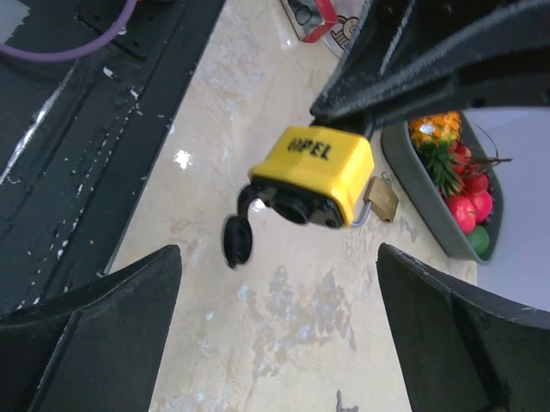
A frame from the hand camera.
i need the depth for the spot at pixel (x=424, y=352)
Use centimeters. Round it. approximately 10 centimeters
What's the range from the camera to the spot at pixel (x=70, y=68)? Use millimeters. approximately 308 millimeters
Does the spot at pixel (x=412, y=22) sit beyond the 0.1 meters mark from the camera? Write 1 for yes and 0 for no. 1
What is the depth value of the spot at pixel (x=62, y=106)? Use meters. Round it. approximately 0.30 meters
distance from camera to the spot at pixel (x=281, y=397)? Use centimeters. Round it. approximately 38 centimeters
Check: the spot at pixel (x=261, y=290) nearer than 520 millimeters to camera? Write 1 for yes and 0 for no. 1
